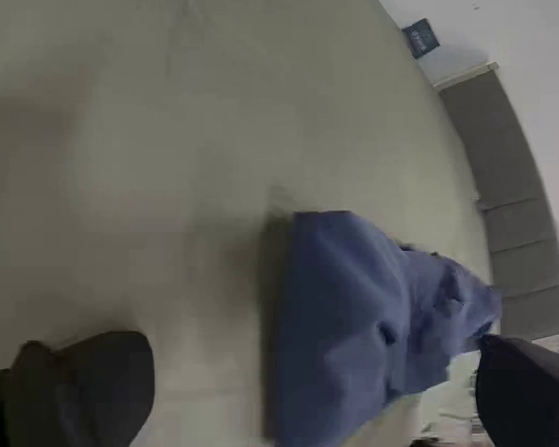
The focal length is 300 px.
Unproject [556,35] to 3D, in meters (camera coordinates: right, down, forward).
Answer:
(1.250, -0.853, 0.791)

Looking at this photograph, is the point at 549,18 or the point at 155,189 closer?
the point at 155,189

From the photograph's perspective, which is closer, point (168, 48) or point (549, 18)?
point (168, 48)

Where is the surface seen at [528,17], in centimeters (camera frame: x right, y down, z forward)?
(102.4, -85.9, 76.7)

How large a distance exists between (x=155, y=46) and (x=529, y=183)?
118.6 cm

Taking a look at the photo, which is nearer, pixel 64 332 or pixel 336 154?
pixel 64 332

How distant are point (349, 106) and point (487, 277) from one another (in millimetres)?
863

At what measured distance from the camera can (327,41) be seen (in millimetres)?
293

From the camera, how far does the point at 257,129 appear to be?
0.568 feet

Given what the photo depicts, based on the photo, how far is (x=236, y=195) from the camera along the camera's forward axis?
0.150 meters

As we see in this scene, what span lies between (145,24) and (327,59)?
21.0 cm

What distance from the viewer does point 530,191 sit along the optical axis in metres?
0.820

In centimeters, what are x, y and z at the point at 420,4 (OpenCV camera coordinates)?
(51.1, -82.5, 85.2)

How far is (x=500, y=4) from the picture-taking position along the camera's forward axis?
0.756 metres

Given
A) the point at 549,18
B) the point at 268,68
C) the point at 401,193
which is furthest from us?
the point at 549,18

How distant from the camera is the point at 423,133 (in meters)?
0.575

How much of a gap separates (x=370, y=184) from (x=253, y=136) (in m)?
0.156

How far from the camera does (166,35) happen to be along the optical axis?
0.131m

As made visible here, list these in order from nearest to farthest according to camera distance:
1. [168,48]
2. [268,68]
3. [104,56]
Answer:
[104,56]
[168,48]
[268,68]

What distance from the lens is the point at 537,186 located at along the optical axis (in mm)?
806

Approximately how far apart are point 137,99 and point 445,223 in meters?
0.582

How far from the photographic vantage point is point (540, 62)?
96.2cm

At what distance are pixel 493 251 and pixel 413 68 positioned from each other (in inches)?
26.77
